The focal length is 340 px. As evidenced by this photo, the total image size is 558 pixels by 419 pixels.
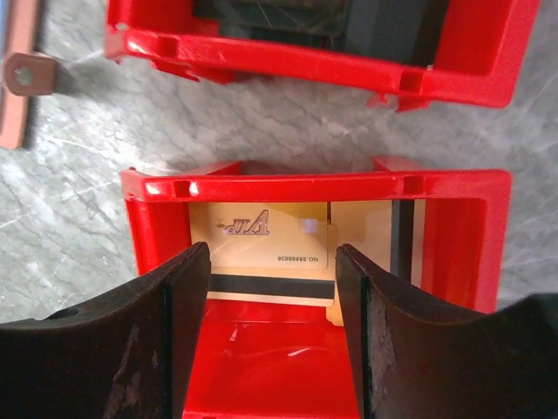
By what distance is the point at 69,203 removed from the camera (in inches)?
9.07

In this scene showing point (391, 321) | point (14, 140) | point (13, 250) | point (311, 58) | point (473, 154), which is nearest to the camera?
point (391, 321)

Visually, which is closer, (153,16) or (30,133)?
(153,16)

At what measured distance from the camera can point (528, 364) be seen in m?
0.037

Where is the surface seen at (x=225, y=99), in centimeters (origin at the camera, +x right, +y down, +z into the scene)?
(-3.6, -6.4, 20.3)

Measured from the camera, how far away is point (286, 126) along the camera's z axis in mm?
203

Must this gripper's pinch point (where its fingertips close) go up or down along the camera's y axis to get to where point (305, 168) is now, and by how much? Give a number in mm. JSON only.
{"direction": "up", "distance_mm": 40}

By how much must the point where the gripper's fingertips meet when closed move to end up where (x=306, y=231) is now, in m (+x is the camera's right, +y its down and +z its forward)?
(0.016, -0.002, 0.057)

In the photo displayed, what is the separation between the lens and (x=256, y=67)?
0.123 m

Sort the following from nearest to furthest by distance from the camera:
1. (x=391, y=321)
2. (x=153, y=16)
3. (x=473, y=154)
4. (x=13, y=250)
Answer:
(x=391, y=321), (x=153, y=16), (x=473, y=154), (x=13, y=250)

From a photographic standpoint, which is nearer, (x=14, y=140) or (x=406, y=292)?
(x=406, y=292)

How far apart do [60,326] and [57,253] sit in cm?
21.5

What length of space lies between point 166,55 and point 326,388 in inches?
6.67

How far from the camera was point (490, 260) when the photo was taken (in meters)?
0.134

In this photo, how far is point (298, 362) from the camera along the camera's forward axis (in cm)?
19.3

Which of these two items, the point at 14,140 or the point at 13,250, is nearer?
the point at 14,140

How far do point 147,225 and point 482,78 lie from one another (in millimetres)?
162

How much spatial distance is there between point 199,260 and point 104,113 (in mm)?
140

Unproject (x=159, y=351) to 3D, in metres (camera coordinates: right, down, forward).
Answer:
(-0.033, 0.037, 0.088)

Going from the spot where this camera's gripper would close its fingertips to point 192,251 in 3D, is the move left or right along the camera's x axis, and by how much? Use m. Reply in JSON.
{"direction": "left", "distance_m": 0.033}

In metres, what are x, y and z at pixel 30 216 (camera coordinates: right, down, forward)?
(-0.178, 0.007, 0.236)

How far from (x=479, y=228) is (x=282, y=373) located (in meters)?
0.124

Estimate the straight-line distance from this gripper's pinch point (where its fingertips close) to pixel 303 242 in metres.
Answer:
0.061

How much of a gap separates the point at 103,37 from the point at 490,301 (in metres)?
0.248

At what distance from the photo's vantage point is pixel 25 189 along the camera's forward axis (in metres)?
0.232

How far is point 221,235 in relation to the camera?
214 millimetres

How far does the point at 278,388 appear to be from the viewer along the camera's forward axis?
0.576 ft
